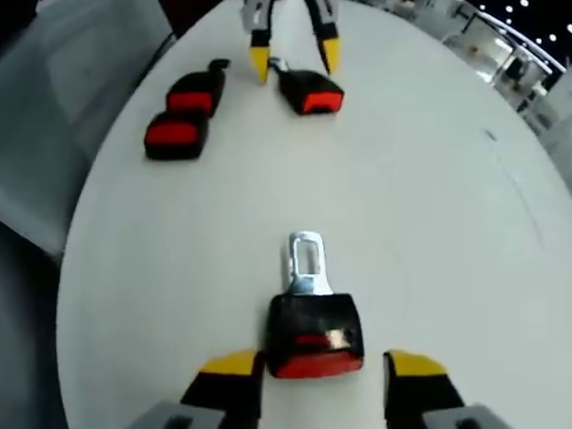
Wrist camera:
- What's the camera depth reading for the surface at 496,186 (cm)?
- Around 26.1 centimeters.
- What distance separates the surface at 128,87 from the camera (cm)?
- Around 27.0 centimeters.
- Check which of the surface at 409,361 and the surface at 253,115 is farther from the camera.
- The surface at 253,115.
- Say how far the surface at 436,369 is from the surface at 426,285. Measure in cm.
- Around 10.7 centimeters.
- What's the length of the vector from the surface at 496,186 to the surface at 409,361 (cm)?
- Around 32.7 centimeters.
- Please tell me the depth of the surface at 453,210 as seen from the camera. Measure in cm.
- Around 21.2 centimeters.
